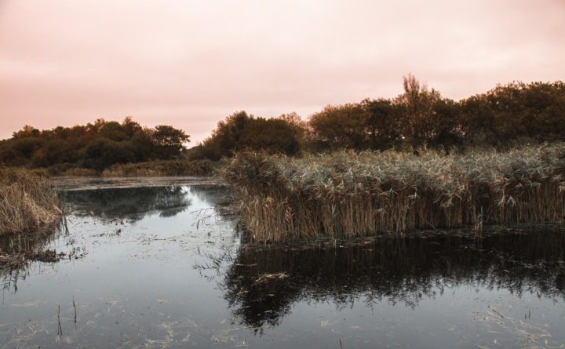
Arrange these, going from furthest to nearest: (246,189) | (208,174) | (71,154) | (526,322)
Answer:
(71,154) → (208,174) → (246,189) → (526,322)

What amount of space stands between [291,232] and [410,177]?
337 centimetres

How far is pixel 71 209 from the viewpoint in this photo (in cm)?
1536

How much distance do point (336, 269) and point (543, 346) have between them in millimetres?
3458

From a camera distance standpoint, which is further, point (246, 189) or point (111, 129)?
point (111, 129)

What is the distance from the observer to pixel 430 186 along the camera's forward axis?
31.7 ft

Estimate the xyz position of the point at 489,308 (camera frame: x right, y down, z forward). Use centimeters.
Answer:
(285, 185, 515)

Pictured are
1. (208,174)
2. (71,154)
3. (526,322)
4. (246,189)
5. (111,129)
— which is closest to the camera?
(526,322)

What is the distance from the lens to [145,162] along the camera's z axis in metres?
47.9

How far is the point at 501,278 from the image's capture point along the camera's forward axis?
6379 mm

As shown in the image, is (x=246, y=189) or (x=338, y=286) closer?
(x=338, y=286)

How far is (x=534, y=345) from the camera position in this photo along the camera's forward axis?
4152 mm

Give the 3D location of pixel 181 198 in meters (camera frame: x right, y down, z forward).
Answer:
(-5.38, 1.26, 19.94)

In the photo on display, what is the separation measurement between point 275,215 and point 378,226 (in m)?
3.02

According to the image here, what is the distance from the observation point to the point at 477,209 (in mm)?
10930

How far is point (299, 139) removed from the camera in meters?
48.8

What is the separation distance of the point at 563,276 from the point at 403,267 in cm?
258

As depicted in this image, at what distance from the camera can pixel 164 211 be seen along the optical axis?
1517 cm

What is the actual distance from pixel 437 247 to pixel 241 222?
241 inches

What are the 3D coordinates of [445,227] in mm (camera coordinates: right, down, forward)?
(4559, 1472, 10461)

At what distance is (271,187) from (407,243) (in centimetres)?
352

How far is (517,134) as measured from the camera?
29.5 metres

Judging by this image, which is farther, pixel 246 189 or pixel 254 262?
pixel 246 189
